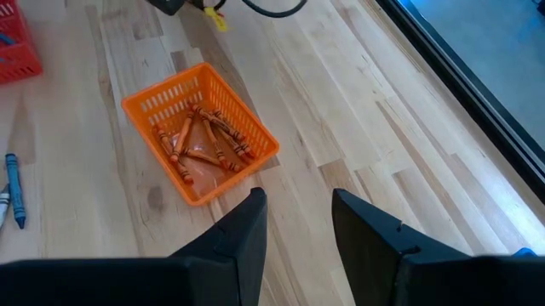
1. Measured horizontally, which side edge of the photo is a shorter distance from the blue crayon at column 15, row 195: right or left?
left
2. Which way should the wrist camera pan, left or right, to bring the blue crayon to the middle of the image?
left
